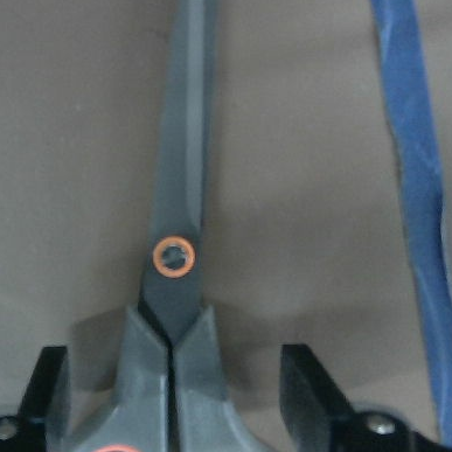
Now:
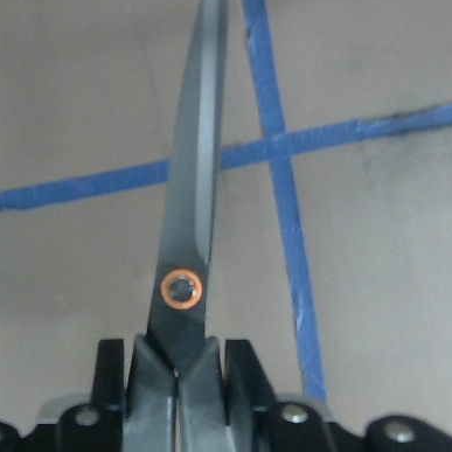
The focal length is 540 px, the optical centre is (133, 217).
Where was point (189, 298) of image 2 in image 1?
moved
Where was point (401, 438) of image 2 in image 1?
on the gripper
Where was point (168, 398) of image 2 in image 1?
moved
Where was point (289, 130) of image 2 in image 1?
out of view
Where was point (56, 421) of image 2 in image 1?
on the gripper
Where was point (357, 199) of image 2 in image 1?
out of view
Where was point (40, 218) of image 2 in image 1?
out of view
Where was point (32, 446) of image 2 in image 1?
on the gripper
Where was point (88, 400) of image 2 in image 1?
on the gripper
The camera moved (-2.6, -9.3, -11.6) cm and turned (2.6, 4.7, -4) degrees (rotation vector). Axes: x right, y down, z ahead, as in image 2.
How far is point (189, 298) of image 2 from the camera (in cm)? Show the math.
In image 1: it moved, so can't triangulate
Estimated depth ≈ 15.5 cm
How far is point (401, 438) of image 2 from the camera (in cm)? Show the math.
In image 1: it moves with the camera, so can't triangulate
Estimated depth ≈ 10.4 cm
